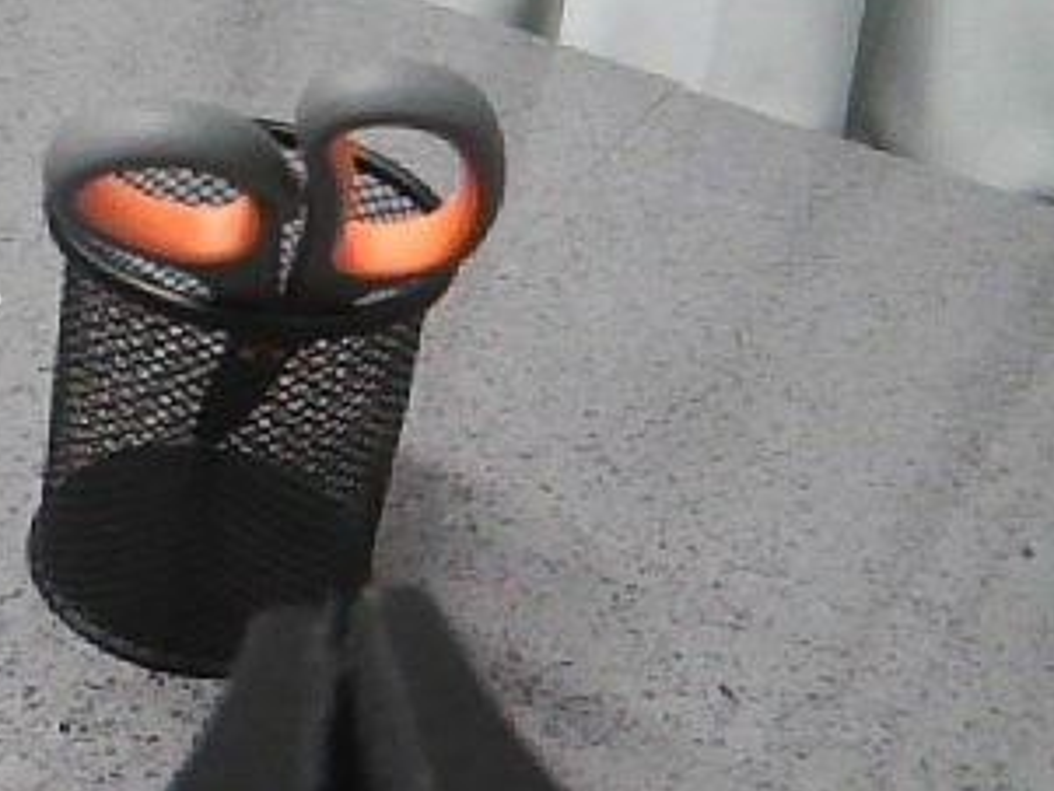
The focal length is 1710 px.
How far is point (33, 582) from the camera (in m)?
0.388
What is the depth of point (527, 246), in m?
0.582
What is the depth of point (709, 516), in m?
0.460
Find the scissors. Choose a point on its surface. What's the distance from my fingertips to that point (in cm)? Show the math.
Where the fingertips would meet: pixel (360, 726), depth ≈ 11.7 cm
Scissors: pixel (131, 159), depth ≈ 29.2 cm
Forward = object depth − fingertip depth = 29.2 − 11.7 = 17.5 cm
Right of the fingertips ≈ -3.8 cm
Down from the fingertips ≈ -4.9 cm
Straight-line distance = √(forward² + right² + down²) = √(17.5² + (-3.8)² + (-4.9)²) = 18.6 cm
